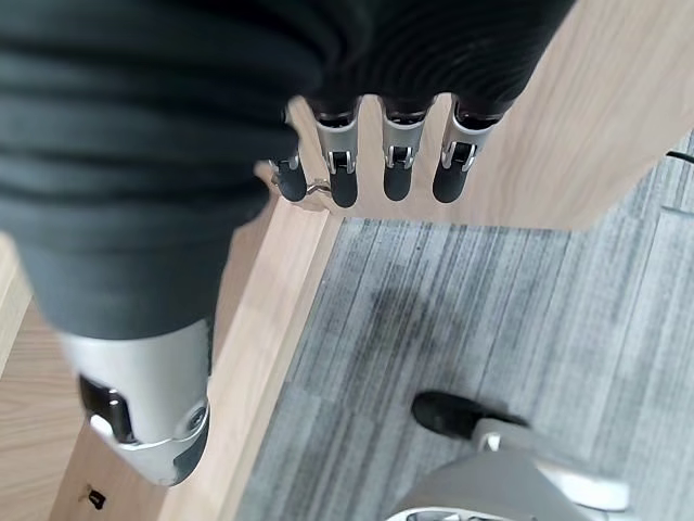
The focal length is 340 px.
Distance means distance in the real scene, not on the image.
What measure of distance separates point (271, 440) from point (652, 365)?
64.8cm

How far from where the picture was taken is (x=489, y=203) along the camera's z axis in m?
0.504

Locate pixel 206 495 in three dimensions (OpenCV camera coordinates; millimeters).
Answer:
(-221, 390, 607)

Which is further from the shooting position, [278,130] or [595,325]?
[595,325]

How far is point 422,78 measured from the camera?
77mm

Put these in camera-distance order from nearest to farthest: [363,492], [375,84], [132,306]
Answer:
[132,306]
[375,84]
[363,492]

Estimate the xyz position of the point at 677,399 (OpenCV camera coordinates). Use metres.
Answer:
(0.511, 0.185, 0.500)

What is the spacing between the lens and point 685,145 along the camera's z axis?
0.571 metres

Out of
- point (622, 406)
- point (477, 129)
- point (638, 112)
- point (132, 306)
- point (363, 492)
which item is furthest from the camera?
point (363, 492)

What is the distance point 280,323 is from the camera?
2.062 feet

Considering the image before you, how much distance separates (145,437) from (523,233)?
0.662m

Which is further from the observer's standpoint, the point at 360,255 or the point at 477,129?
the point at 360,255

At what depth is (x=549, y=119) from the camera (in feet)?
1.047

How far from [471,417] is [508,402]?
0.210ft

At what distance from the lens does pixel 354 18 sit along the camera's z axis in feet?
0.181

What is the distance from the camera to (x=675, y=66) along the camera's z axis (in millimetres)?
237

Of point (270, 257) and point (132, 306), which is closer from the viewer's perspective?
point (132, 306)

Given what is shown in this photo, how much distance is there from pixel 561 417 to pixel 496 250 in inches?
11.24

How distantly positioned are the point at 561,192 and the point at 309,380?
51.1cm

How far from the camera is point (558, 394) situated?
544 millimetres

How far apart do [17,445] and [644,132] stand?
3.073 feet

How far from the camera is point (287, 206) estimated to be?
66.8 centimetres

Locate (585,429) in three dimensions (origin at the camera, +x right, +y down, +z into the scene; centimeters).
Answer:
(38.8, 23.6, 52.5)
